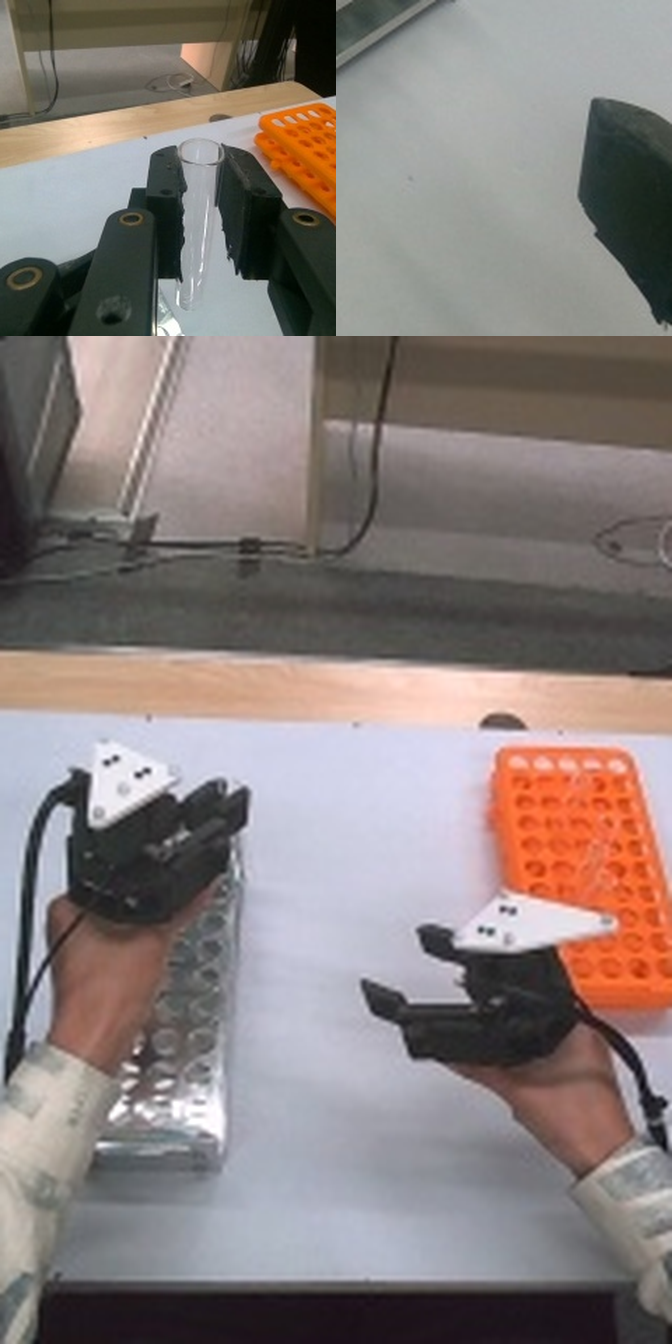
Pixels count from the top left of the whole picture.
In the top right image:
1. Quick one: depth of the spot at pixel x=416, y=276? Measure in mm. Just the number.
181
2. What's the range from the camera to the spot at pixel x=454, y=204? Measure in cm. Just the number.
19.8
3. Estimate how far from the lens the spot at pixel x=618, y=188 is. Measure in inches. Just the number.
3.8
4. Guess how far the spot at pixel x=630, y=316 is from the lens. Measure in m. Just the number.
0.181
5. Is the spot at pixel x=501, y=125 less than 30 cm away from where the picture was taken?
yep
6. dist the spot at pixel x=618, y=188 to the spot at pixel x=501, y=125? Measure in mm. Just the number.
130
